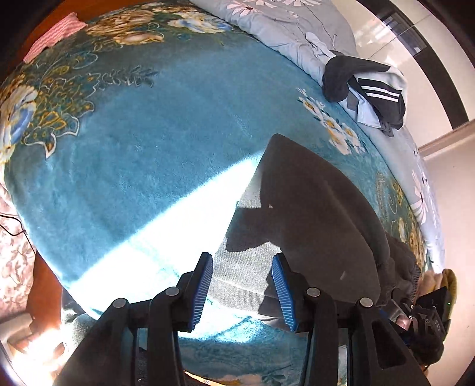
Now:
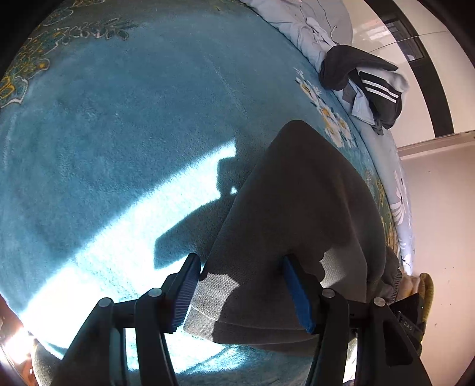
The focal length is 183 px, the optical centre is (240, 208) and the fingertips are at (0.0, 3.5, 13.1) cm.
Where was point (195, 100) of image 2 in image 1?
[211, 132]
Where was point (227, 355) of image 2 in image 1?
[240, 327]
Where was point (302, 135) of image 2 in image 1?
[285, 146]
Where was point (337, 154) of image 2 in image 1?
[320, 161]
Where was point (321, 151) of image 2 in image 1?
[304, 159]
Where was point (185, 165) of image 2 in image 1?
[208, 179]
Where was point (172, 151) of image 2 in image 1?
[198, 171]
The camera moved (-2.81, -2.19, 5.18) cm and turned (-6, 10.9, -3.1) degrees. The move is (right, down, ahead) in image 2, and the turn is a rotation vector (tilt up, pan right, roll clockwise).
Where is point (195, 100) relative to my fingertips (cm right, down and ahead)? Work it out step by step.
Same point in image 1: (211, 132)
Lens distortion: too large to triangulate
Depth by eye ≈ 14.1 cm
Right of the camera ≈ -4.1 cm
Down from the camera ≈ -9.9 cm
Offset = (right, down, depth) - fingertips = (-4.1, -9.9, 14.1) - (0.0, 3.5, 13.1) = (-4.1, -13.4, 1.0) cm
Between the fingers? no
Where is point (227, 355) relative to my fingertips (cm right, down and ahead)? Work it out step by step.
Same point in image 1: (240, 327)
Lens distortion: too large to triangulate
Depth by eye ≈ 12.5 cm
Right of the camera ≈ -1.1 cm
Down from the camera ≈ 13.2 cm
Offset = (right, down, depth) - fingertips = (-1.1, 13.2, 12.5) - (0.0, 3.5, 13.1) = (-1.1, 9.7, -0.6) cm
Between the fingers? no
